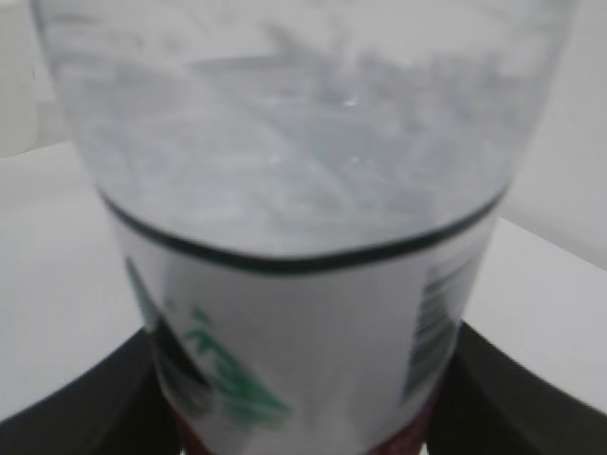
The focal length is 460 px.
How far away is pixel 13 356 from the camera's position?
235 millimetres

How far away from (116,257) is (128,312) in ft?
0.17

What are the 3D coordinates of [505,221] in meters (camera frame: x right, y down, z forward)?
(0.165, 0.009, 0.387)

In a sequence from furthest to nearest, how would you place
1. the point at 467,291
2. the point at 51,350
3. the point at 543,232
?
the point at 543,232 > the point at 467,291 > the point at 51,350

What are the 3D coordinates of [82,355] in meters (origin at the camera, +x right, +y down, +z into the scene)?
(-0.114, 0.074, 0.240)

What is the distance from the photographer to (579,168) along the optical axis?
1.118ft

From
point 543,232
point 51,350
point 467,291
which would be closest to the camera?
point 51,350

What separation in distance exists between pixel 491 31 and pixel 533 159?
0.344 feet

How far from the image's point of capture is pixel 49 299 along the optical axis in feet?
0.88

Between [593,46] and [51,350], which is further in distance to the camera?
[593,46]

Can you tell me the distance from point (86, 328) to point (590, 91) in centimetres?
34.9

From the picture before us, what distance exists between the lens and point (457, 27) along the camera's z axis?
1.076ft

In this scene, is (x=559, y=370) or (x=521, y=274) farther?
(x=521, y=274)

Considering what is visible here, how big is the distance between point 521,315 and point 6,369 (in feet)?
0.95

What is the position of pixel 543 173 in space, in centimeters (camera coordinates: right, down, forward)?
(18.3, -2.8, 36.1)

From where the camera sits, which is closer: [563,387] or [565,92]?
[563,387]

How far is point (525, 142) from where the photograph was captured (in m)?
0.36

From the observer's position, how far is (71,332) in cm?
25.2

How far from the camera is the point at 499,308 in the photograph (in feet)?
0.98

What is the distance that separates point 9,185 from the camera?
1.176 feet

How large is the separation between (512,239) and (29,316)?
0.33 m

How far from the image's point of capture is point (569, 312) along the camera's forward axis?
0.30 metres

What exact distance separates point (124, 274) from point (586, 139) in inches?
12.83
